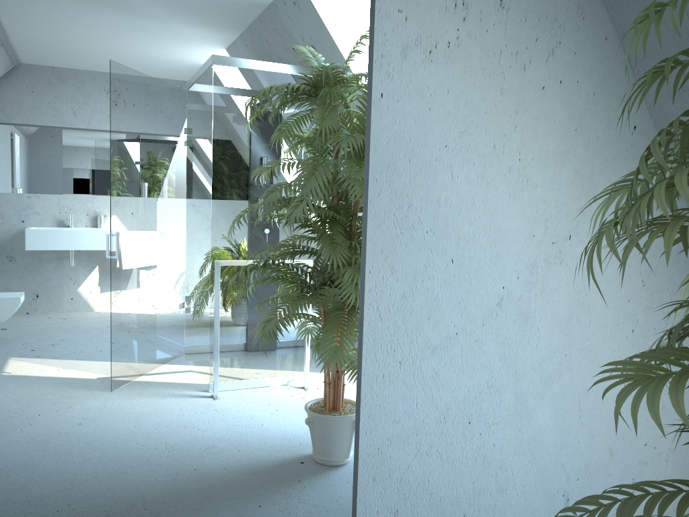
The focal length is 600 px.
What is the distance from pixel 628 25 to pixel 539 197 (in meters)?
0.62

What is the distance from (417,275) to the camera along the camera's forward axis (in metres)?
1.75

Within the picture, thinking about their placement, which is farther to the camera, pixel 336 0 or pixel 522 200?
pixel 522 200

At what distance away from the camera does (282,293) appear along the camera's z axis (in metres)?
1.61

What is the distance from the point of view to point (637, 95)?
45.0 inches

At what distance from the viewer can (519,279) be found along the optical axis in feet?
6.24

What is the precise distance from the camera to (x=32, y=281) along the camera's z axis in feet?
4.48

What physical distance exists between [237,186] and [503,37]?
3.04 feet

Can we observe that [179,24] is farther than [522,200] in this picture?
No

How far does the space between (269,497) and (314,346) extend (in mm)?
436

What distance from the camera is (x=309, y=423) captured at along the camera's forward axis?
5.50 ft

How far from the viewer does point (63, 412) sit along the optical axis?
1419 millimetres

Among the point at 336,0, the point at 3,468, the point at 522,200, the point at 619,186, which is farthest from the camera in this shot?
the point at 522,200

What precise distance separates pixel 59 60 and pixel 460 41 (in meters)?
1.07

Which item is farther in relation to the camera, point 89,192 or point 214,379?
point 214,379

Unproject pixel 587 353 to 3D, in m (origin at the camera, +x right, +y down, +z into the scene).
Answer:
(0.83, 0.32, 2.05)

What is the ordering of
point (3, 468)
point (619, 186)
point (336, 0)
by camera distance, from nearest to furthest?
point (619, 186)
point (3, 468)
point (336, 0)

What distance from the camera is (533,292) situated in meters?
1.93

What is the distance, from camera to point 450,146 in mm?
1752

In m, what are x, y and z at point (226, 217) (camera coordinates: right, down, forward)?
(-0.30, -0.10, 1.53)

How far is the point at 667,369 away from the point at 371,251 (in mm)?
960

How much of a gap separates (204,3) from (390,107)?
1.81 ft

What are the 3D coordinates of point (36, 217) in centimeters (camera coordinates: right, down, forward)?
(-70, -9, 136)
